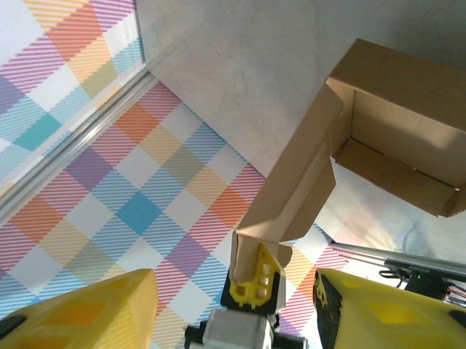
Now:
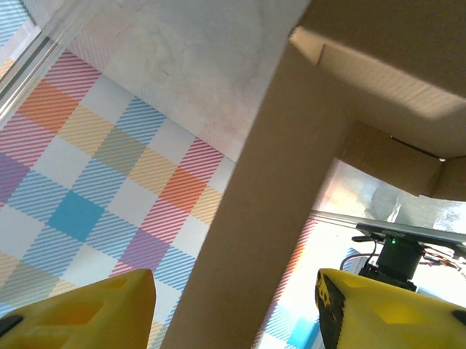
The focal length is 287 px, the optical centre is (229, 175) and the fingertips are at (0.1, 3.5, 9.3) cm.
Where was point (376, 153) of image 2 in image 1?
[391, 172]
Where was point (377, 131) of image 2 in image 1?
[397, 160]
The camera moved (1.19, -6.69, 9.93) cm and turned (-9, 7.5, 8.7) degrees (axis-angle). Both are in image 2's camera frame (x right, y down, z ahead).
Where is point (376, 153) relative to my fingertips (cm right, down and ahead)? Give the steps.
In image 1: (391, 172)
Lens distortion: small
With the camera's turn undone = (391, 172) rotated by (9, -7.5, -8.7) degrees = (342, 107)
Parallax in y = 107 − 153 = -46 px
Pixels from centre = 107 − 175 = -68 px
Depth = (focal length × move down − pixels from centre × move ahead) ÷ parallax = (287 × (-6.69) − (-68) × 9.93) ÷ (-46) = (-1920.03 − (-675.24)) ÷ (-46) = -1244.79 ÷ (-46) = 27.1 cm
Right of the camera = (x − centre x) × depth ÷ focal length = (376 − 229) × 27.1 ÷ 287 = 13.9 cm
Down from the camera = (y − centre y) × depth ÷ focal length = (153 − 175) × 27.1 ÷ 287 = -2.1 cm
From the fingertips = (right, down, depth) − fingertips = (13.9, -2.1, 27.1) − (0.1, 3.5, 9.3) = (13.8, -5.6, 17.8) cm
Between the fingers? no
